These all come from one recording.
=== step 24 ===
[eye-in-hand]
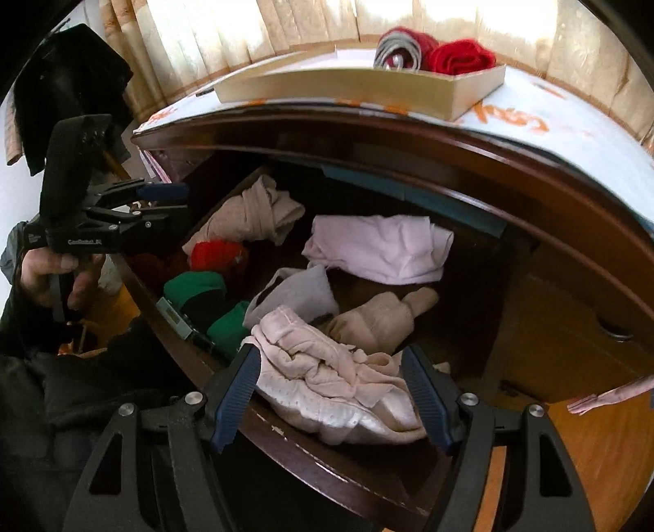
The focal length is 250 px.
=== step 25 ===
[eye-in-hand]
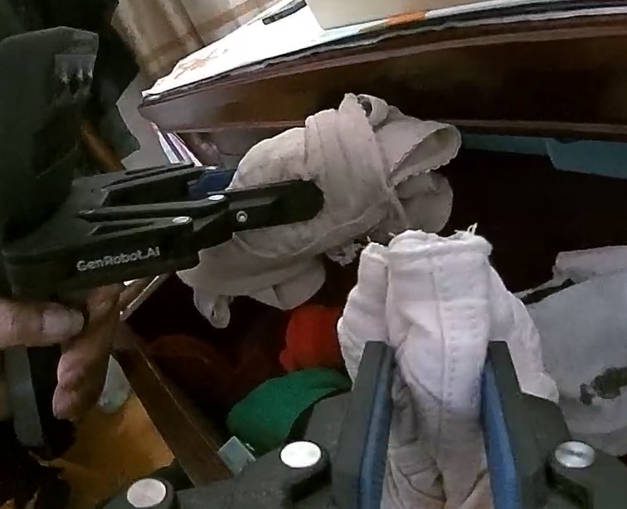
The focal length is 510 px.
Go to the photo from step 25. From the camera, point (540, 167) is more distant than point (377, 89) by 78 millimeters.
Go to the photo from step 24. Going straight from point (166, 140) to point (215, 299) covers 349 millimeters.
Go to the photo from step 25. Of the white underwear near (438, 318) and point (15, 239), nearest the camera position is the white underwear near (438, 318).
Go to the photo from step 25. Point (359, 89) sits 253 millimeters from the camera.
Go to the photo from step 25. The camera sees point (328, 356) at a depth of 244 millimeters.
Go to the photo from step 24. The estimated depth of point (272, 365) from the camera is 139 millimeters.
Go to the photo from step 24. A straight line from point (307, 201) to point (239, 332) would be 203 millimeters long.
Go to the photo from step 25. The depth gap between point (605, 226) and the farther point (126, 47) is 975 millimeters.
